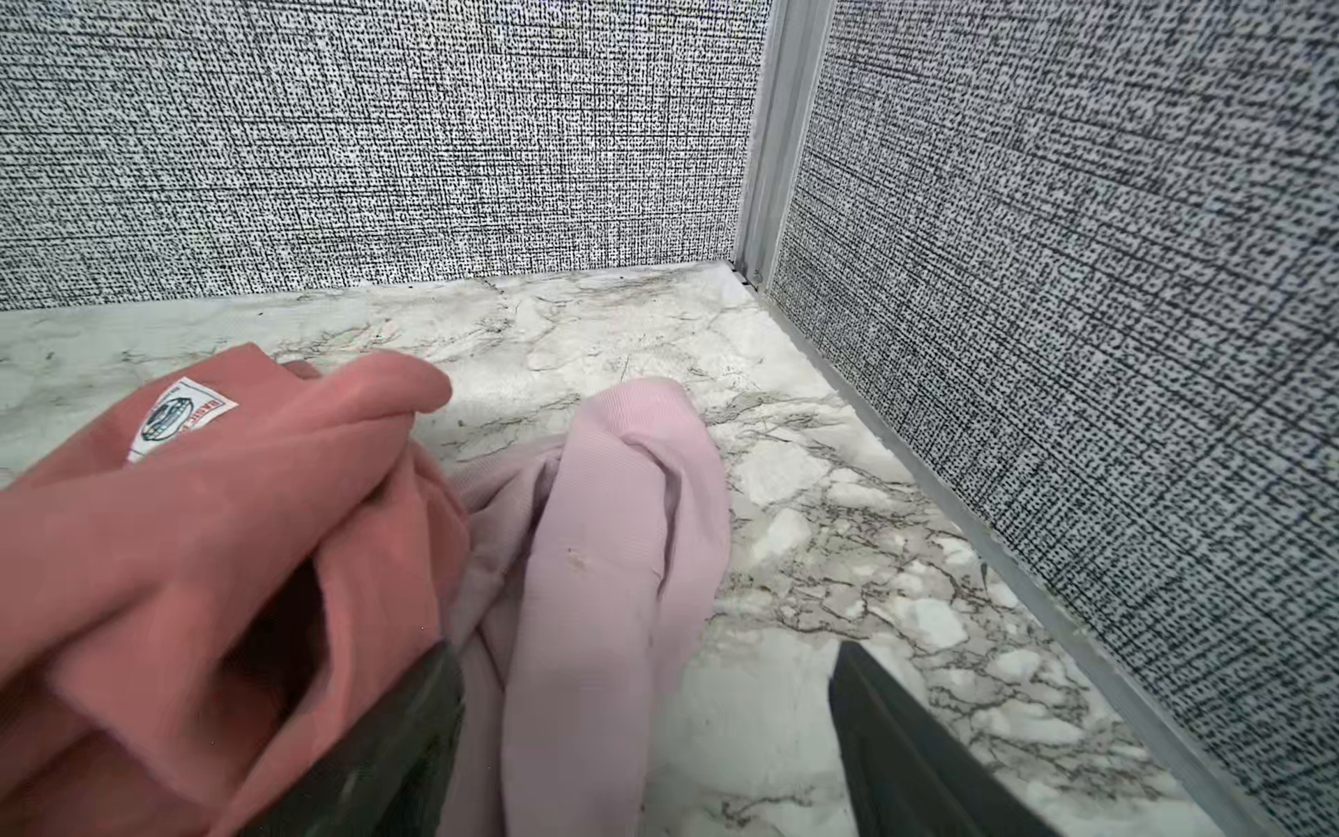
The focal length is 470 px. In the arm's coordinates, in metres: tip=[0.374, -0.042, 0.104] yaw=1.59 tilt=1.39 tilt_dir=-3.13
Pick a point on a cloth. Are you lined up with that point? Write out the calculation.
Cloth: at (225, 582)
Where the gripper would land if lowered vertically: (636, 790)
Error right in the image ~ -0.062 m
Error up in the image ~ -0.005 m (measured parallel to the ground, though from here the point appears above the landing spot)
Image right, in the arm's axes = (cos(yaw), sin(yaw)) = (cos(1.59), sin(1.59)) = (-0.019, 1.000)
Image up, in the arm's axes = (-sin(yaw), cos(yaw)) = (-1.000, -0.019)
Move = error right * image right + error up * image up = -0.062 * (-0.019, 1.000) + (-0.005) * (-1.000, -0.019) = (0.006, -0.062) m
Goal = tip + move = (0.374, -0.042) + (0.006, -0.062) = (0.380, -0.104) m
Distance to move = sqrt(0.006**2 + (-0.062)**2) = 0.062 m
Lined up (within 0.02 m)? 0.062 >= 0.02, so no
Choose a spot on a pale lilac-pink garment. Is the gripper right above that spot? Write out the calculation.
Pale lilac-pink garment: at (579, 612)
Where the gripper would land if lowered vertically: (636, 790)
Error right in the image ~ -0.020 m
Error up in the image ~ 0.039 m
Image right, in the arm's axes = (cos(yaw), sin(yaw)) = (cos(1.59), sin(1.59)) = (-0.019, 1.000)
Image up, in the arm's axes = (-sin(yaw), cos(yaw)) = (-1.000, -0.019)
Move = error right * image right + error up * image up = -0.020 * (-0.019, 1.000) + 0.039 * (-1.000, -0.019) = (-0.039, -0.021) m
Goal = tip + move = (0.374, -0.042) + (-0.039, -0.021) = (0.335, -0.063) m
Distance to move = sqrt((-0.039)**2 + (-0.021)**2) = 0.044 m
Lined up (within 0.02 m)? 0.044 >= 0.02, so no
